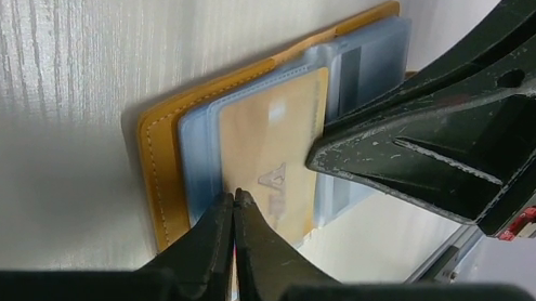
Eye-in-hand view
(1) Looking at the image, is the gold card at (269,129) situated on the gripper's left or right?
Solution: right
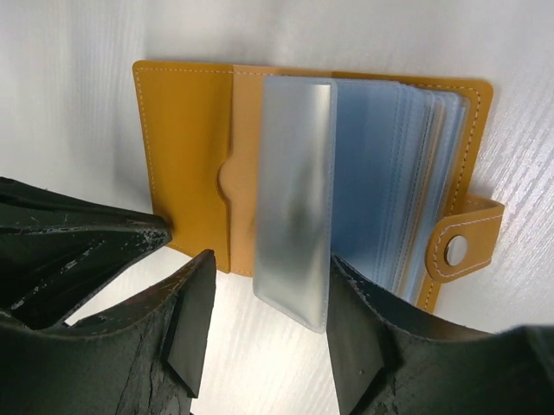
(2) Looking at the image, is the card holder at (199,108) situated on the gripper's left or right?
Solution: left
